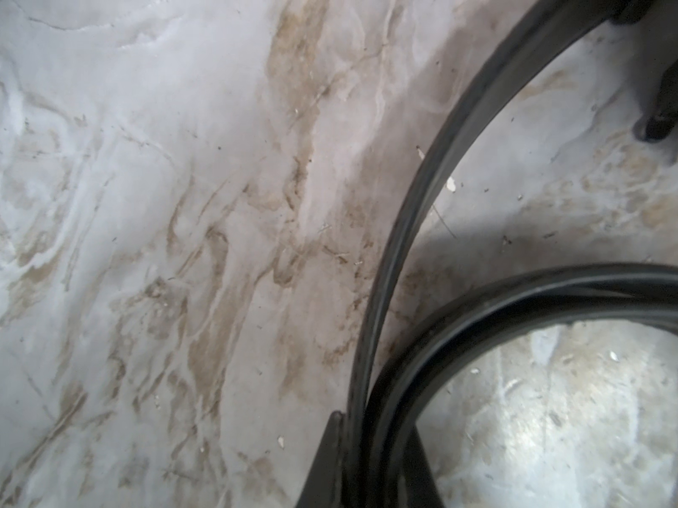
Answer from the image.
[request] So how far away from us is the spot at (x=358, y=34) in this picture? Answer in inches.
[reply] 4 in.
[request] What's the depth of the spot at (x=93, y=484) in this frame? Answer in inches.
[reply] 5 in.
[request] Which one is less deep in the scene, the spot at (x=247, y=249) or the spot at (x=457, y=189)?
[reply] The spot at (x=457, y=189).
[request] For this image, determine the depth of the spot at (x=450, y=86). Answer in inches.
[reply] 4 in.
